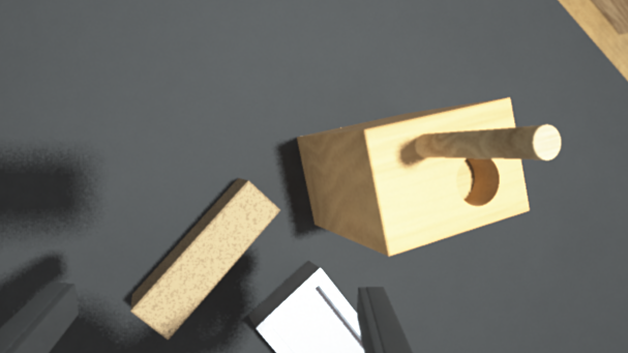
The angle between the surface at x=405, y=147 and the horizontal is 0 deg.
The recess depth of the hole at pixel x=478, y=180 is 14 millimetres.
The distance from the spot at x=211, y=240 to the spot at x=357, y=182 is 64 millimetres.
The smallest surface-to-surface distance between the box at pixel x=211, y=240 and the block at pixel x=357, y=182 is 21 millimetres.
